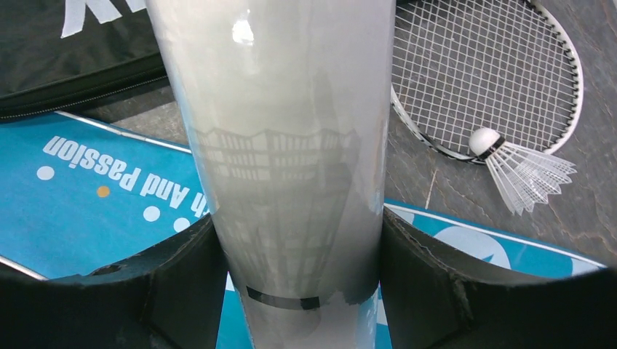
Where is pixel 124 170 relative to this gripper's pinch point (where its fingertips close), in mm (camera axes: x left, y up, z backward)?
(139, 21, -91)

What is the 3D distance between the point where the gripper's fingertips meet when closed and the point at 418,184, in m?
0.193

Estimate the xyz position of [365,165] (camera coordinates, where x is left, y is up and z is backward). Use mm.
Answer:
(-16, 3, -85)

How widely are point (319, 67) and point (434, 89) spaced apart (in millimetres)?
282

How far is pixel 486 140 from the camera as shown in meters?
0.285

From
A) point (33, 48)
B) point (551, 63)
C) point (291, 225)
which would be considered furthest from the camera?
point (551, 63)

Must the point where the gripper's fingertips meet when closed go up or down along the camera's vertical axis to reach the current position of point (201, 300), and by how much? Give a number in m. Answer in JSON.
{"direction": "down", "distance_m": 0.022}

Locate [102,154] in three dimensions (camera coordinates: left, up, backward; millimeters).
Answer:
(156, 16, -238)

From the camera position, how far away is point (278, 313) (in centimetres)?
11.1

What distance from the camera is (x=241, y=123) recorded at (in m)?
0.069

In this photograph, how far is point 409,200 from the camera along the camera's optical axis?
1.000ft

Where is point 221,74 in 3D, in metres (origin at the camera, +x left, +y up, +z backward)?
(0.017, 0.021, -0.064)

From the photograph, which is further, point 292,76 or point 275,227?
point 275,227

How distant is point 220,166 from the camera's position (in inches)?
3.09

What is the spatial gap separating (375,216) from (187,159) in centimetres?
19.6

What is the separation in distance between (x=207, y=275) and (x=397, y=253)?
0.209ft

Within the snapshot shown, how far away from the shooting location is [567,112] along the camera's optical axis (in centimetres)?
33.9

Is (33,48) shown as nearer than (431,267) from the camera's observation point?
No

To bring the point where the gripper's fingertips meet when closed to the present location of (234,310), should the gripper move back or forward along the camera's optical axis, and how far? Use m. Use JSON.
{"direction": "forward", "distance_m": 0.093}

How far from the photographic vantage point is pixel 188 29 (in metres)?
0.061

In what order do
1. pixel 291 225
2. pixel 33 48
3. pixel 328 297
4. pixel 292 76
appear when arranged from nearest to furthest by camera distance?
pixel 292 76
pixel 291 225
pixel 328 297
pixel 33 48

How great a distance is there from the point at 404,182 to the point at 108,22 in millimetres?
282

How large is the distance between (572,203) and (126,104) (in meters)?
0.457

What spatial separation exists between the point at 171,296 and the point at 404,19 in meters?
0.321

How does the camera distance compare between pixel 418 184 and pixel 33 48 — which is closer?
pixel 33 48

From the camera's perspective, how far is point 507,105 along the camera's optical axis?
324 millimetres

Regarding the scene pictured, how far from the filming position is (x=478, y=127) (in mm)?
316
